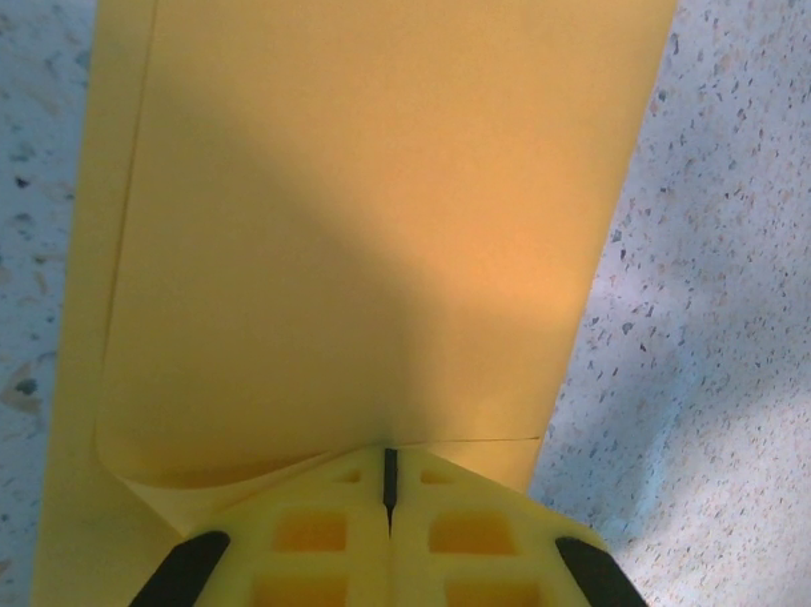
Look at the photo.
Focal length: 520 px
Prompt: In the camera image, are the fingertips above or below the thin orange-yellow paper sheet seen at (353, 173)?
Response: Below

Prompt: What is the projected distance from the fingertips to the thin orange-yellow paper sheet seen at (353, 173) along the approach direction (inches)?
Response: 0.3 inches

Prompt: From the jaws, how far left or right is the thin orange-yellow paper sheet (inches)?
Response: Left 0.2 inches

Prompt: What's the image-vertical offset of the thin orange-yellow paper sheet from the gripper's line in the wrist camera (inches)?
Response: Up 2.1 inches

